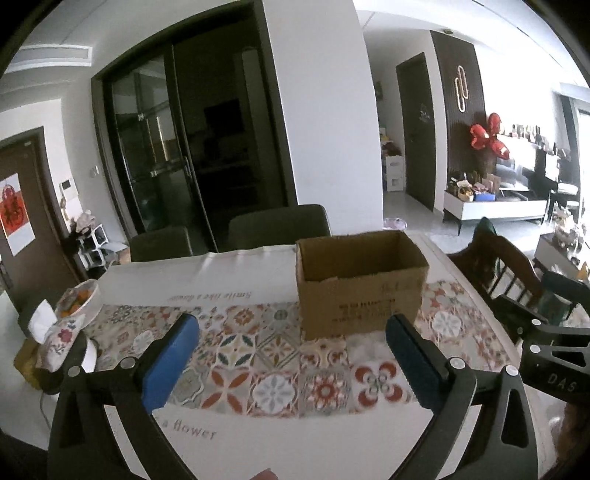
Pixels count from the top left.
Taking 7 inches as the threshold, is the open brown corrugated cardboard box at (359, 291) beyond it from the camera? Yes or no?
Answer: yes
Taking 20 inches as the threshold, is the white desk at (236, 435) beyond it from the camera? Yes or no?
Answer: no
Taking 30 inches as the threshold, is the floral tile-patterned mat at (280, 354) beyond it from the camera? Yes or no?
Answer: no
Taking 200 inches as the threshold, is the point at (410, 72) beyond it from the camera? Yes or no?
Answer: no
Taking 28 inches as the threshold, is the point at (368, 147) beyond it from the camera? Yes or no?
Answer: yes
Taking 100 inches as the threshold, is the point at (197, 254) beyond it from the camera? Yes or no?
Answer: no
